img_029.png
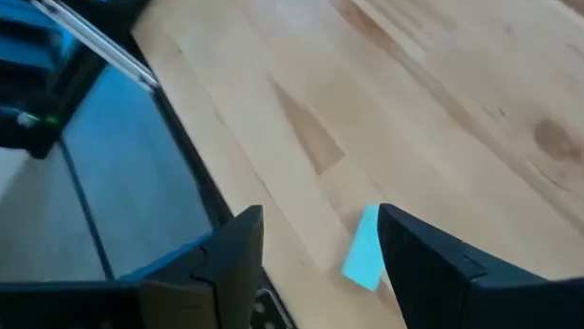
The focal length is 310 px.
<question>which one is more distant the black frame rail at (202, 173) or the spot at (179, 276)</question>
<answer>The black frame rail at (202, 173)</answer>
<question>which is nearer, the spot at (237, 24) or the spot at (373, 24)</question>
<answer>The spot at (373, 24)</answer>
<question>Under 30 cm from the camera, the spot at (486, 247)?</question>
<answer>Yes</answer>
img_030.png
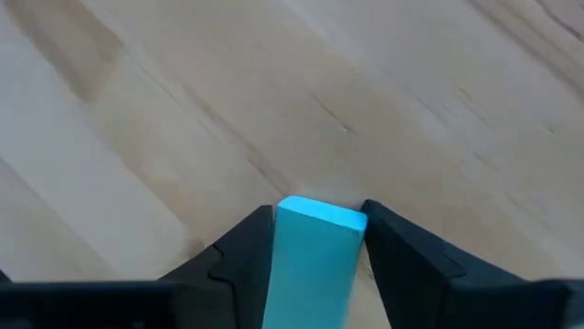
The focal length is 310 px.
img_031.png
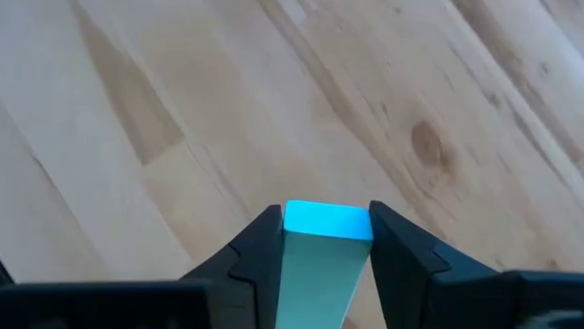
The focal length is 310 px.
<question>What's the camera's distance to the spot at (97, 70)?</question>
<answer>Around 19.4 cm</answer>
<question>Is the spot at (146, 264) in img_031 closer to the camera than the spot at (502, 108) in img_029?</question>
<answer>Yes</answer>
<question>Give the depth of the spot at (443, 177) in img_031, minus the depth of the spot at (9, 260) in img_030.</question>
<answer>5.5 cm</answer>
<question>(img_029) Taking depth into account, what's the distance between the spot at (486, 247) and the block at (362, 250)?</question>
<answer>Around 8.8 cm</answer>
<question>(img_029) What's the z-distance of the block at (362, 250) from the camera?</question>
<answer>Around 24.6 cm</answer>
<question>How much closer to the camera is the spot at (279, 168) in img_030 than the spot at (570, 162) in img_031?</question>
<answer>8.5 cm</answer>
